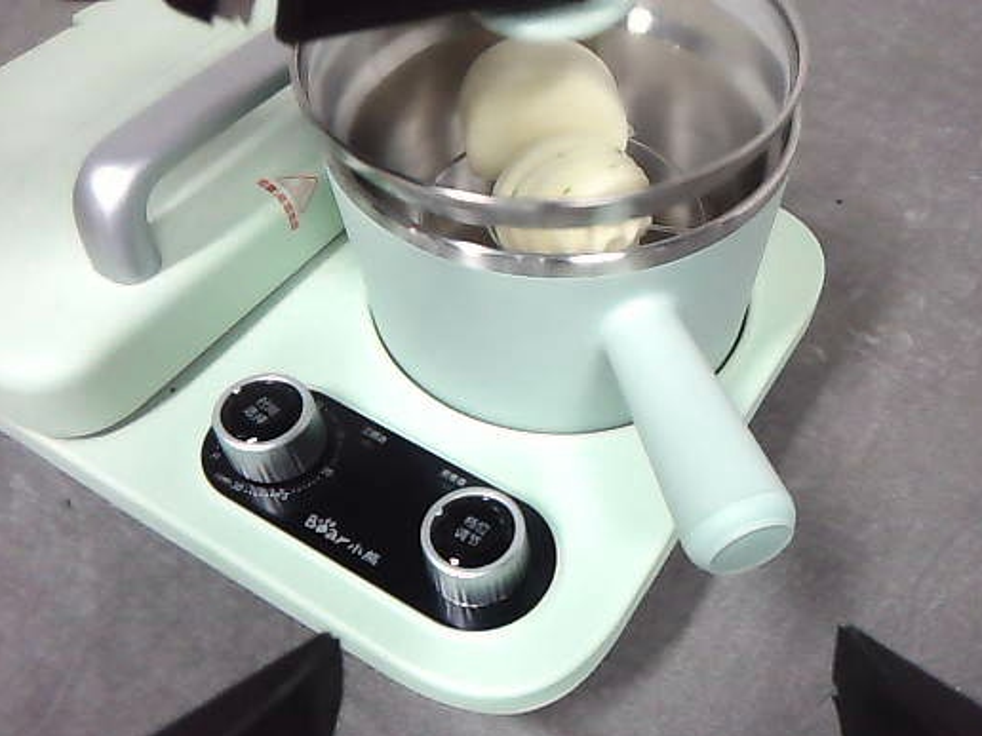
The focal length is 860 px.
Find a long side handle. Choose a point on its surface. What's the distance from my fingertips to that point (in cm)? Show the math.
Where the fingertips would meet: at (594, 659), depth ≈ 12.3 cm
Long side handle: at (122, 170), depth ≈ 28.1 cm
Forward = object depth − fingertip depth = 28.1 − 12.3 = 15.8 cm
Right of the fingertips ≈ -15.3 cm
Down from the fingertips ≈ -12.2 cm
Total distance = √(forward² + right² + down²) = √(15.8² + (-15.3)² + (-12.2)²) = 25.2 cm
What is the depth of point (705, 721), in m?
0.310
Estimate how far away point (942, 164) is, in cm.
49.3
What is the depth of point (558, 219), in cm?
24.7
